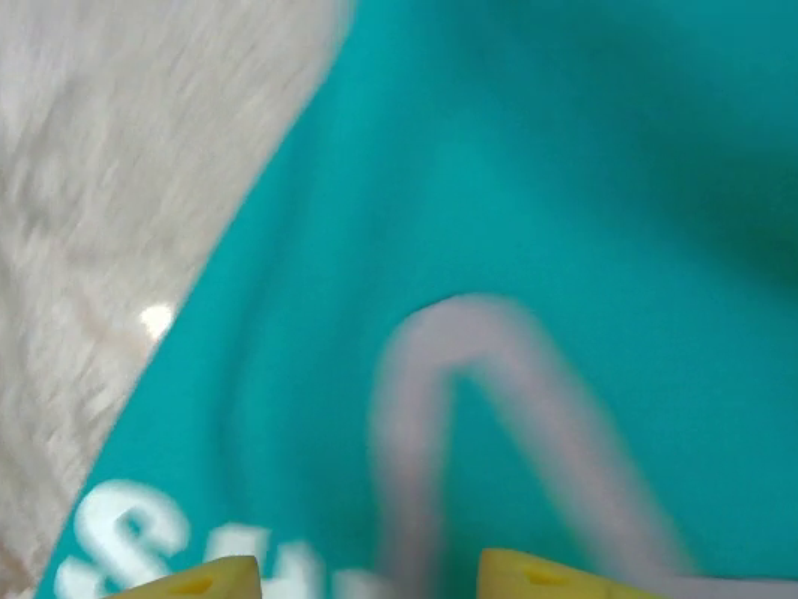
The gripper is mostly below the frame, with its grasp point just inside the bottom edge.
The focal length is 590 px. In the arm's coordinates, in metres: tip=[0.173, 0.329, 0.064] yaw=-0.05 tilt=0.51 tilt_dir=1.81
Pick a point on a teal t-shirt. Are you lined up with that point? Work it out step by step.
Teal t-shirt: pixel (517, 303)
Where the gripper would land: (400, 516)
Offset right in the picture ≈ 0.028 m
Offset up in the picture ≈ 0.049 m
Picture right, in the arm's axes = (cos(yaw), sin(yaw)) = (cos(-0.05), sin(-0.05)) = (0.999, -0.050)
Picture up, in the arm's axes = (-sin(yaw), cos(yaw)) = (0.050, 0.999)
Move = offset right × picture right + offset up × picture up = 0.028 × (0.999, -0.050) + 0.049 × (0.050, 0.999) = (0.030, 0.048) m
Goal = tip + move = (0.173, 0.329) + (0.030, 0.048) = (0.203, 0.377) m
Distance to move = √(0.030² + 0.048²) = 0.057 m
Lined up (within 0.02 m)? 0.057 ≥ 0.02, so no
